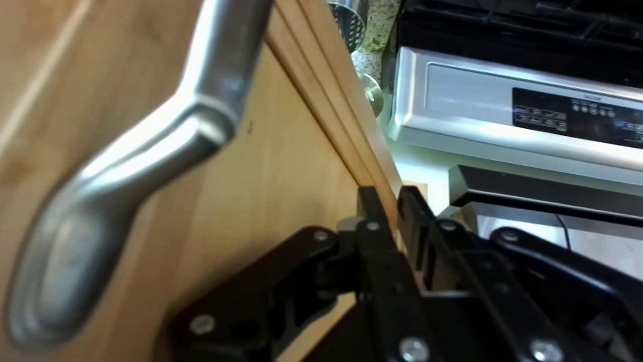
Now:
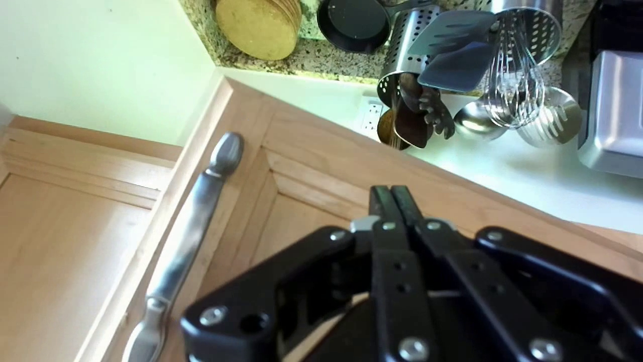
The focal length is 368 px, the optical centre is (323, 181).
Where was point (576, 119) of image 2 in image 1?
[380, 100]
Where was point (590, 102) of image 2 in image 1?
[393, 85]
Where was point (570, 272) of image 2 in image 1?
on the gripper
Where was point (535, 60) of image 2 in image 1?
[350, 50]
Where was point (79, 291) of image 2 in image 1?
out of view
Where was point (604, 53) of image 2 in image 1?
[402, 48]
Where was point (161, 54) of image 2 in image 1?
out of view
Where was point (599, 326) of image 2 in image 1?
on the gripper
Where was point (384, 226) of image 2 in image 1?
on the gripper
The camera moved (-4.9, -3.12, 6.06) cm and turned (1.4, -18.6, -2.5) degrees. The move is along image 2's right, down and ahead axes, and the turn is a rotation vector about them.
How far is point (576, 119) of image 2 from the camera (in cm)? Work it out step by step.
Match in image 1: (380, 100)
Lens distortion: small
With the camera's turn undone = (380, 100) rotated by (-1.4, 18.6, 2.5) degrees = (517, 106)
Shift in x = 517 − 576 = -59 px
Pixels from centre = 517 − 323 = 194 px
Depth = (focal length × move right − pixels from centre × move ahead) ÷ shift = (368 × (-4.9) − 194 × 6.06) ÷ (-59) = (-1803.2 − 1175.64) ÷ (-59) = -2978.84 ÷ (-59) = 50.5 cm
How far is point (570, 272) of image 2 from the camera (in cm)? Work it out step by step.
Match in image 1: it moves with the camera, so can't triangulate
Estimated depth ≈ 10.3 cm
